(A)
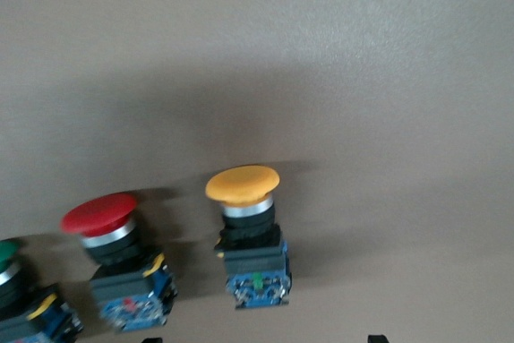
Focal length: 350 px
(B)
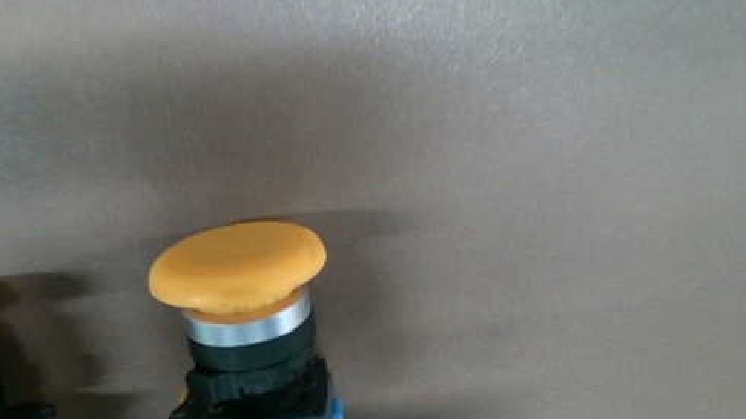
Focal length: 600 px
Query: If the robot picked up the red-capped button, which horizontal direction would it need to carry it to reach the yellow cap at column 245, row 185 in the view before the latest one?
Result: right
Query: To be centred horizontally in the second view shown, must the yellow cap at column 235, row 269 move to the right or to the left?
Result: right
